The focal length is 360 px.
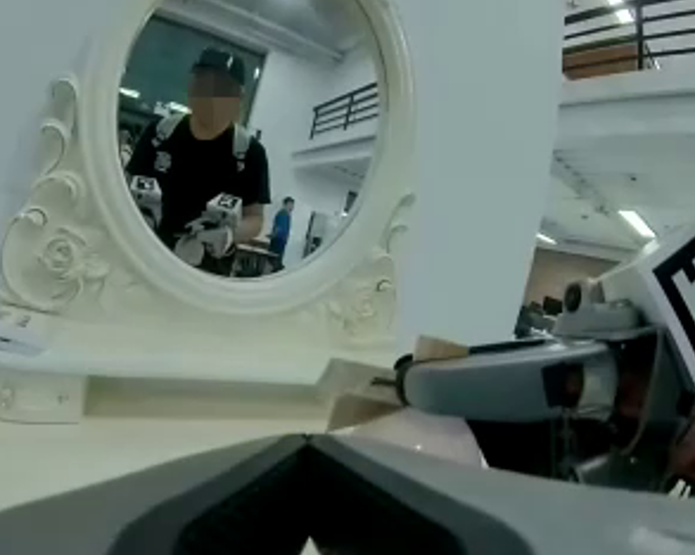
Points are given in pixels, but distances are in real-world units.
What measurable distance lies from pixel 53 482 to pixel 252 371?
0.275m

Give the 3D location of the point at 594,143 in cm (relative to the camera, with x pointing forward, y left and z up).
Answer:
(272.4, -216.6, 112.0)

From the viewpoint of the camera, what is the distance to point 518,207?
964mm

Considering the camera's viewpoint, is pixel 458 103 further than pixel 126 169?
Yes

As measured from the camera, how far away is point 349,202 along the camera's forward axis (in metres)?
0.651

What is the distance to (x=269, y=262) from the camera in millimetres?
587

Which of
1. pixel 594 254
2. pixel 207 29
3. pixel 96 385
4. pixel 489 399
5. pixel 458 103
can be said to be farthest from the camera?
pixel 594 254

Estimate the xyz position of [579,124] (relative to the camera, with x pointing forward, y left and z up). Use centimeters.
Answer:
(264.0, -198.4, 124.6)

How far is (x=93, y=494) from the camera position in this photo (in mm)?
59

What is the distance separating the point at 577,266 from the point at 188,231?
5.311m

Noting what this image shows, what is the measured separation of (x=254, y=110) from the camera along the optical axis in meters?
0.529

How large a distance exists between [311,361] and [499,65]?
33.04 inches

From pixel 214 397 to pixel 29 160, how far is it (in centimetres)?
43.1

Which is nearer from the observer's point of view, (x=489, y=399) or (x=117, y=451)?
(x=489, y=399)

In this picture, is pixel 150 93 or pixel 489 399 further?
pixel 150 93

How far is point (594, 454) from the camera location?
171mm

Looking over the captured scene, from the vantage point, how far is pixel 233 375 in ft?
1.458

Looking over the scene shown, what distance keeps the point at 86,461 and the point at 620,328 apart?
0.468 meters

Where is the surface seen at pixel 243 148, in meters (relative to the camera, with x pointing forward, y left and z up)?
(0.534, 0.165, 0.208)

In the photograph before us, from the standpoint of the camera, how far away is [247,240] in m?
0.565

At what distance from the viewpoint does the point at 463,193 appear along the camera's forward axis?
31.37 inches

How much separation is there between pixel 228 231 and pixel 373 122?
13.47 inches

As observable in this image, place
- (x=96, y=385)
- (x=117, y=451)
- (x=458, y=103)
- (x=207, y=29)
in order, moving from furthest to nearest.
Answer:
1. (x=458, y=103)
2. (x=207, y=29)
3. (x=96, y=385)
4. (x=117, y=451)
